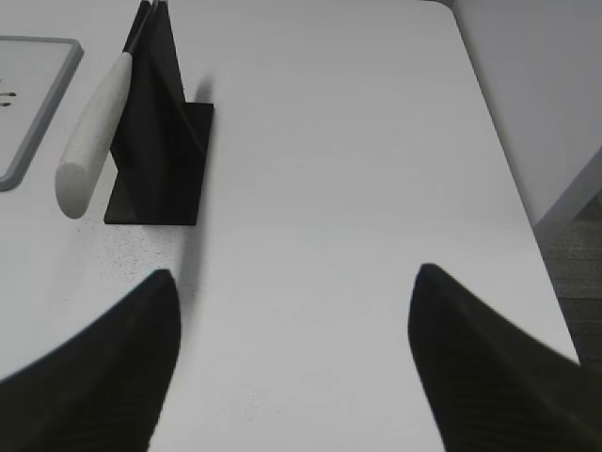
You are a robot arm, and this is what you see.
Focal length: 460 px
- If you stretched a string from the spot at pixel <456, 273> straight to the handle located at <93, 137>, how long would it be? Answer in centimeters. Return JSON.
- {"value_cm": 29.7}
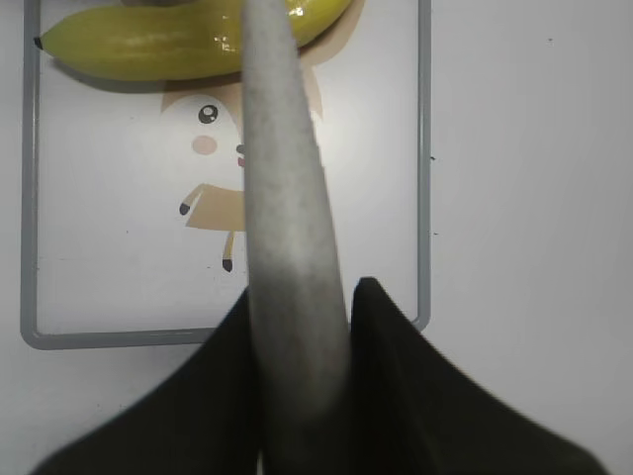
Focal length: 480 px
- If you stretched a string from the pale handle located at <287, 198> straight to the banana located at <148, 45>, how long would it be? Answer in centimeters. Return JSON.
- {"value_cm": 19.1}
